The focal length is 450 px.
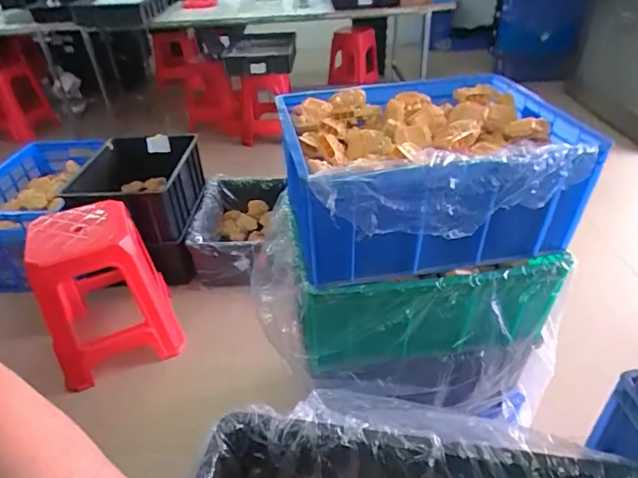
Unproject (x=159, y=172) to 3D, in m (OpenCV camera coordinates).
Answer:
(-0.626, -0.259, 1.756)

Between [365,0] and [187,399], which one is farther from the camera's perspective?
[365,0]

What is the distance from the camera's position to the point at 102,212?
4.559 ft

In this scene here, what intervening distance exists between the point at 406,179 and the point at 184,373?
3.559ft

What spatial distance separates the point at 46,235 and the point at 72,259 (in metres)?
0.158

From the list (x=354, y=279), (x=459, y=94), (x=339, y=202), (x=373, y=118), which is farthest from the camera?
(x=459, y=94)

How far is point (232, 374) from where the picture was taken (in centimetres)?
141.8

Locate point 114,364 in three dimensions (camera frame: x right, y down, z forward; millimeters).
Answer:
(-650, 399, 1418)

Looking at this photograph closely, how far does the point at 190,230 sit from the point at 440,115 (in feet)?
3.405

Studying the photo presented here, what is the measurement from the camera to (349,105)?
2.955ft

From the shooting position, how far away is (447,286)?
798 mm

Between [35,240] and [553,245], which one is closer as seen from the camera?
[553,245]

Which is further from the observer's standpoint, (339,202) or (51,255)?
(51,255)

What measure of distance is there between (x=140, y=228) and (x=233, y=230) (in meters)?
0.412

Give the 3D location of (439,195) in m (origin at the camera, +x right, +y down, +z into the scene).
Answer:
(0.186, -0.068, 0.689)

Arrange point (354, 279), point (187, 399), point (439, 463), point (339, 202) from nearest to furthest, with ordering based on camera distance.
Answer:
point (439, 463) → point (339, 202) → point (354, 279) → point (187, 399)

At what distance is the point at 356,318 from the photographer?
80.9 cm

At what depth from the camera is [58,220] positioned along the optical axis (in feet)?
4.495

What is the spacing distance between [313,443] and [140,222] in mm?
1177

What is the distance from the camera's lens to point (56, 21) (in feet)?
6.767

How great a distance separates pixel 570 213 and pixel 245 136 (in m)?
1.746

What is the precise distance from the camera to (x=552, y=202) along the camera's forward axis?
76.6cm

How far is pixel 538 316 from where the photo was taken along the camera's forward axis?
34.64 inches
